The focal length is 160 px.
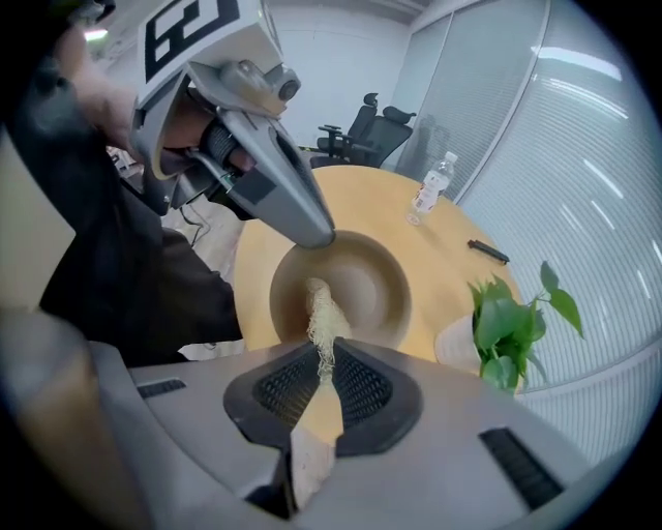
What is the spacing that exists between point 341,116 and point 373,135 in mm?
1207

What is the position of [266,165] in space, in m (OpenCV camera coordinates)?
(-0.032, -0.047, 0.066)

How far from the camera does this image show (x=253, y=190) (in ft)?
0.244

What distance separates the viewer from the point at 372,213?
44.8 cm

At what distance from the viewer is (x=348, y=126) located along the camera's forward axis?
204.7 cm

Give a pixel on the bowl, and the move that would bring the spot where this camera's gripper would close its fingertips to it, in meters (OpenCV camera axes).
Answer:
(362, 285), offset (0.037, -0.030, 0.041)

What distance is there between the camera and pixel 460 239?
47.0 centimetres

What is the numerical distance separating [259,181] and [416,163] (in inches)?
68.44

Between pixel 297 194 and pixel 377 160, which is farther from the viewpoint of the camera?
pixel 377 160

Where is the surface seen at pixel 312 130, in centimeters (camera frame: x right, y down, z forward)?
(-30.6, -215.4, 213.6)

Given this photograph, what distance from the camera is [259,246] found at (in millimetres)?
302

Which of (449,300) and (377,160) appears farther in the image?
(377,160)

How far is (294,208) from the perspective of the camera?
0.281ft

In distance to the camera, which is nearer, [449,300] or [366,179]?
[449,300]

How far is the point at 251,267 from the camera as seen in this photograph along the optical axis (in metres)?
0.272

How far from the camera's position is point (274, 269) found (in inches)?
10.93

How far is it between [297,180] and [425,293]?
0.336m

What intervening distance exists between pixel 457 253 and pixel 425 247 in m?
0.141
